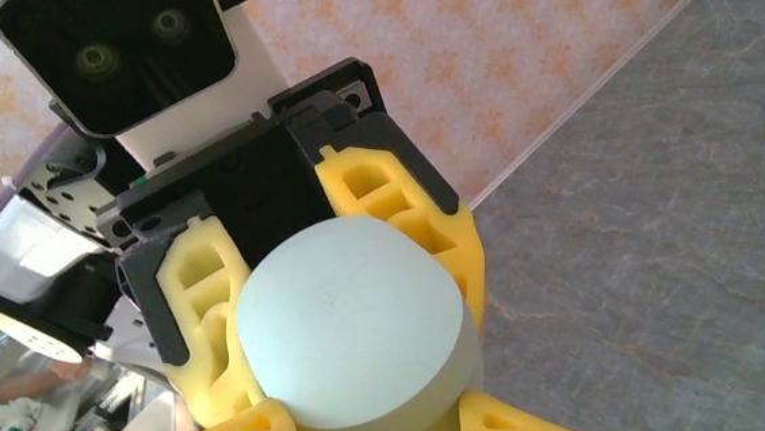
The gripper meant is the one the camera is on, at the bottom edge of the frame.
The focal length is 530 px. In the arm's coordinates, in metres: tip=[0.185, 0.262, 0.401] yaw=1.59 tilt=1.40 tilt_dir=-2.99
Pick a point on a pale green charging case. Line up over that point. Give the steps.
Pale green charging case: at (354, 336)
Spot straight below the gripper: (386, 422)
Offset right in the picture ≈ 0.005 m (as if seen from straight overhead; perspective puts the point's pixel left of the landing spot)
Offset up in the picture ≈ 0.007 m
Picture right, in the arm's axes = (cos(yaw), sin(yaw)) = (cos(1.59), sin(1.59)) = (-0.019, 1.000)
Picture up, in the arm's axes = (-sin(yaw), cos(yaw)) = (-1.000, -0.019)
Move = offset right × picture right + offset up × picture up = 0.005 × (-0.019, 1.000) + 0.007 × (-1.000, -0.019) = (-0.007, 0.005) m
New position = tip + move = (0.185, 0.262) + (-0.007, 0.005) = (0.178, 0.267) m
Distance to move = √((-0.007)² + 0.005²) = 0.009 m
Lined up already (within 0.02 m)? 0.009 < 0.02, so yes
